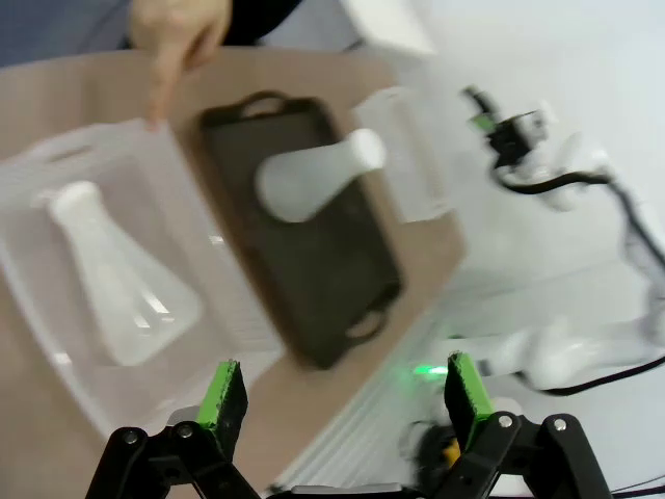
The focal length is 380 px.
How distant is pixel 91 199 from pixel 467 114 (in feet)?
5.070

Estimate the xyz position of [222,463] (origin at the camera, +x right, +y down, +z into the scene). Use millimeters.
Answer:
(-29, 56, 87)

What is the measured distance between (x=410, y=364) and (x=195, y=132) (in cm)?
79.3

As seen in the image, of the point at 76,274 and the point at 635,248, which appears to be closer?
the point at 76,274

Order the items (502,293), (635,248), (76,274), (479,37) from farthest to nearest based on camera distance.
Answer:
1. (502,293)
2. (479,37)
3. (635,248)
4. (76,274)

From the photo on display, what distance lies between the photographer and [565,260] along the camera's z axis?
4.864 feet

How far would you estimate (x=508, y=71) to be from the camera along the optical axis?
51.62 inches

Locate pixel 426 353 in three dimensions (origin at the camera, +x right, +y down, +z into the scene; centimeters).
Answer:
(26.9, 28.5, 103.2)

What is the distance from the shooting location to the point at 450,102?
1.513 m

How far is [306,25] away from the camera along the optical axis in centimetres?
162.6

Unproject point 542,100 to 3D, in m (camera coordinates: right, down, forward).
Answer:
(0.858, -0.627, 1.280)

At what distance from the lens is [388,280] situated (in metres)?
0.702

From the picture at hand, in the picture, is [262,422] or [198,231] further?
[262,422]

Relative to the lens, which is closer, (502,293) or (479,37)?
(479,37)

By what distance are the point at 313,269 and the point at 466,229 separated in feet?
4.359

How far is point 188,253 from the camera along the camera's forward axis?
40.8 centimetres

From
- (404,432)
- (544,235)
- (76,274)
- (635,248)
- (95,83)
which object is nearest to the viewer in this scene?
(76,274)

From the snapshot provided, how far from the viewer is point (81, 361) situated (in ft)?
1.010

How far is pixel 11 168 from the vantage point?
22.7 cm

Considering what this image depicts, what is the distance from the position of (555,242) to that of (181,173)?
1.615m

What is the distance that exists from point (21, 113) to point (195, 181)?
0.797 ft

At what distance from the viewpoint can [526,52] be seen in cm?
123.6

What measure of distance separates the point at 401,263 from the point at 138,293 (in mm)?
554
